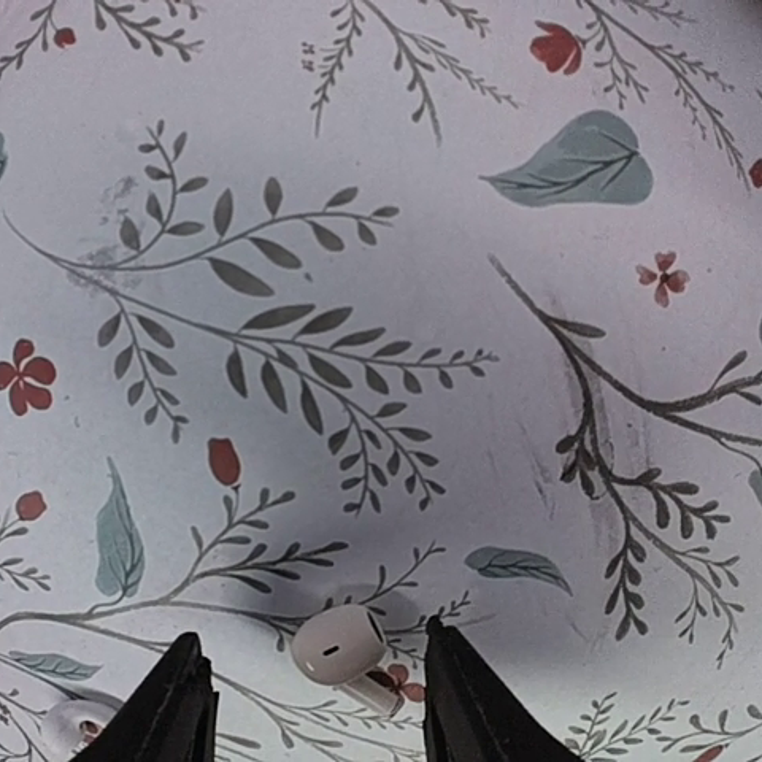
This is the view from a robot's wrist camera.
How far are the pincers' tips from the tiny earbud at x=337, y=646?
=> Around 5 millimetres
